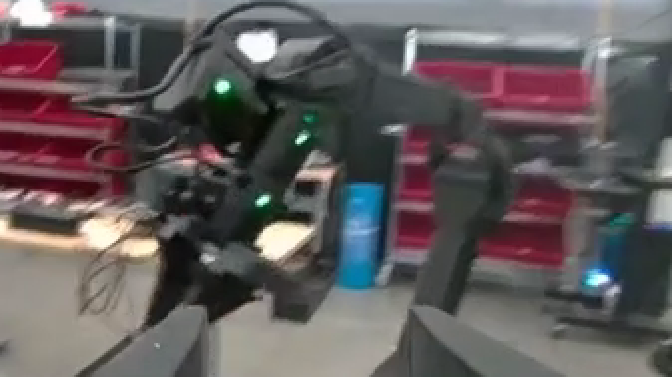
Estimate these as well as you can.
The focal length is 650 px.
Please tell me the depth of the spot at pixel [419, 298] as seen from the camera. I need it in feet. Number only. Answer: 2.3
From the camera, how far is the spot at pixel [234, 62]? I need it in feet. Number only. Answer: 1.6
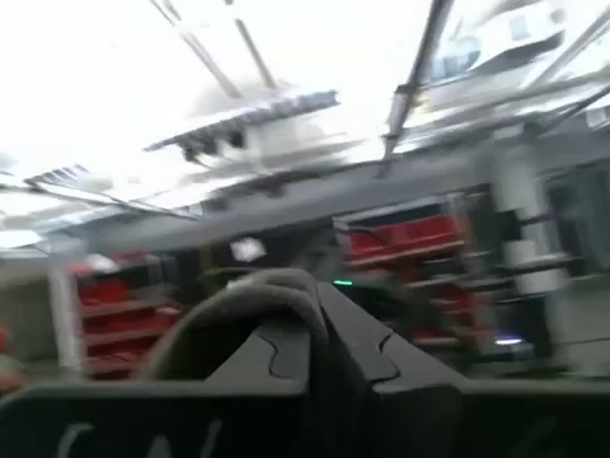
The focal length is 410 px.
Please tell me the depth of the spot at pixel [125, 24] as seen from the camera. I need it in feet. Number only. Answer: 9.4
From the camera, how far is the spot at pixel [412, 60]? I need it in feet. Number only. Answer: 8.4
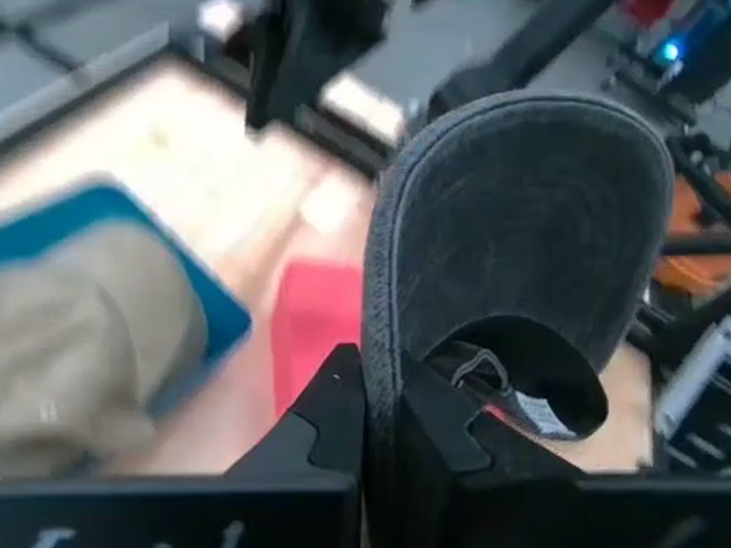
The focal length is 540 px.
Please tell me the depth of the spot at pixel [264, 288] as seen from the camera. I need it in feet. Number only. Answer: 1.7
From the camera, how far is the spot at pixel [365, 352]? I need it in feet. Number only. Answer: 0.3
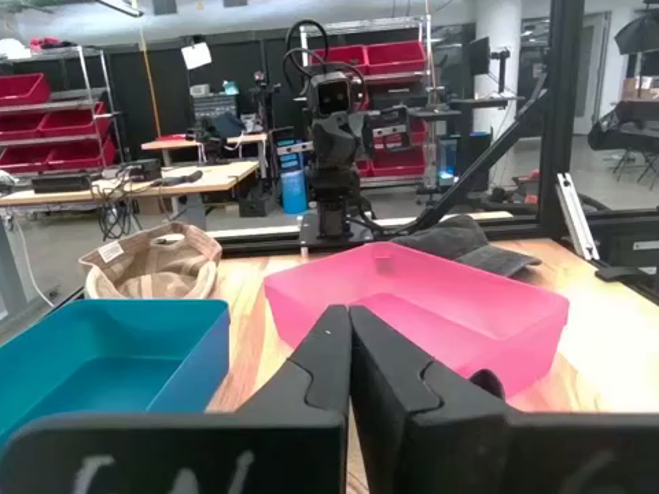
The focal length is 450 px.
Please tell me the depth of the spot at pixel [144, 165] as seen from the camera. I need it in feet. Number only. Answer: 7.3
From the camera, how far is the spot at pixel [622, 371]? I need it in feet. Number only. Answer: 1.4
